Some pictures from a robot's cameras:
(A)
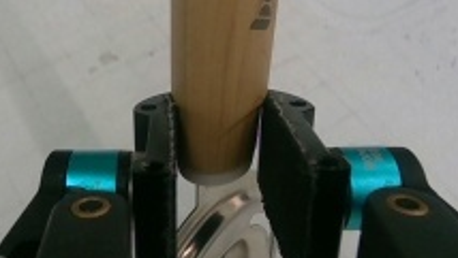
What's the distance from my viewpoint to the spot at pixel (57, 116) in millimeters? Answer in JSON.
{"value_mm": 200}
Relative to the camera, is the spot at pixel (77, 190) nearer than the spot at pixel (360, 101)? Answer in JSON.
{"value": true}
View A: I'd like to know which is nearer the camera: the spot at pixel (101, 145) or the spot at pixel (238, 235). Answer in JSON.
{"value": "spot at pixel (238, 235)"}
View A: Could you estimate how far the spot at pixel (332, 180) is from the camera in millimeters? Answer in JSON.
{"value_mm": 76}
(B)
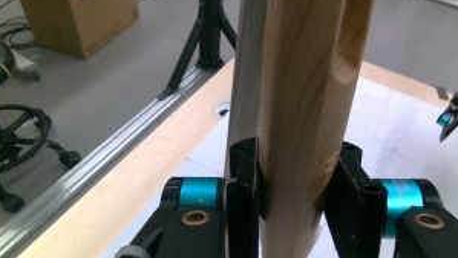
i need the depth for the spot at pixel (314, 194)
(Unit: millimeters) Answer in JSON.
{"value_mm": 87}
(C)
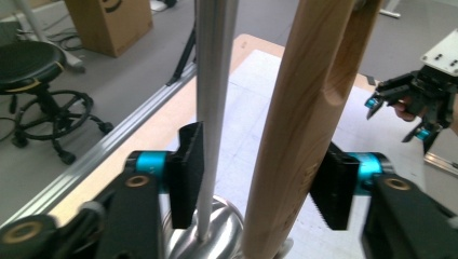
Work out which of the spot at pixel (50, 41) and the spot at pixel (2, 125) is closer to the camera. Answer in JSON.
{"value": "spot at pixel (2, 125)"}
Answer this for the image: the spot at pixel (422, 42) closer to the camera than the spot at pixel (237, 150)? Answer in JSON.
{"value": false}
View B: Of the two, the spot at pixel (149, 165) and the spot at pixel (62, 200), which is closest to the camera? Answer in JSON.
{"value": "spot at pixel (149, 165)"}
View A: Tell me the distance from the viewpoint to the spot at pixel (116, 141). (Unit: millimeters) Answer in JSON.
{"value_mm": 197}
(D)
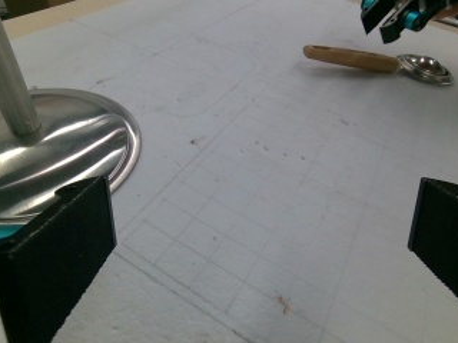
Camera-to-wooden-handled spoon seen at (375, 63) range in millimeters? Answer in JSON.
{"value_mm": 358}
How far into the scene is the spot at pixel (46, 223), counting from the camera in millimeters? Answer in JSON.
{"value_mm": 61}
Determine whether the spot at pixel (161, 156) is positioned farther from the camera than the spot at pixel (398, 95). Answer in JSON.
{"value": false}
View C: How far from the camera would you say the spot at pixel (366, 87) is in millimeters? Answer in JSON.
{"value_mm": 691}
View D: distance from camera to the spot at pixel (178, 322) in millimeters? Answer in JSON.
{"value_mm": 156}
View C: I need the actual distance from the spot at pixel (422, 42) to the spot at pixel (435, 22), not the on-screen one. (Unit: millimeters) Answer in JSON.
{"value_mm": 644}
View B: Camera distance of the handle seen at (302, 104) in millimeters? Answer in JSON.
{"value_mm": 72}
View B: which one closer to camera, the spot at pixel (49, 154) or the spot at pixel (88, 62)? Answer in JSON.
{"value": "spot at pixel (49, 154)"}
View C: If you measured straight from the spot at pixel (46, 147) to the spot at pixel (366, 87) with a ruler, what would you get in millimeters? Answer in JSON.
{"value_mm": 1443}
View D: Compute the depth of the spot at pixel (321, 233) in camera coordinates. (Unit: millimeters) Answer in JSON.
{"value_mm": 203}
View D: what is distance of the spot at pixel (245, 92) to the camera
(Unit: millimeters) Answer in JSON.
{"value_mm": 308}
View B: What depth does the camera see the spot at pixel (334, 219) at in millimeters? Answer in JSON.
{"value_mm": 89}
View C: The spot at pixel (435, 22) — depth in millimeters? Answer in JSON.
{"value_mm": 2554}
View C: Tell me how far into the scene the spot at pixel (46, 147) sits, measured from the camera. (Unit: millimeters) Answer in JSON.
{"value_mm": 1182}
